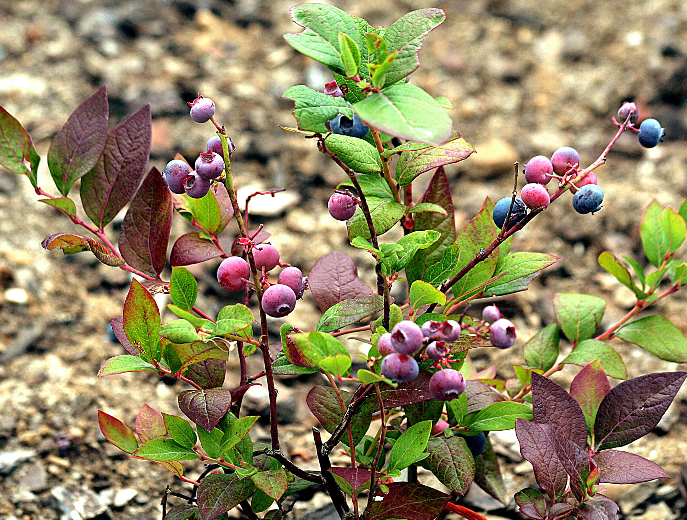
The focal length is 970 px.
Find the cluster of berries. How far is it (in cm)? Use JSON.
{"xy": [274, 291], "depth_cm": 25.6}
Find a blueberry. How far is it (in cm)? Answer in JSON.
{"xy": [348, 126], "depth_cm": 28.7}
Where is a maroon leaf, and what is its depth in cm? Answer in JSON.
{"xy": [117, 169], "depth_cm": 29.1}
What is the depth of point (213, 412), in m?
0.271
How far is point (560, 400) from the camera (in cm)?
28.7
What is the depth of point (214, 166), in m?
0.256
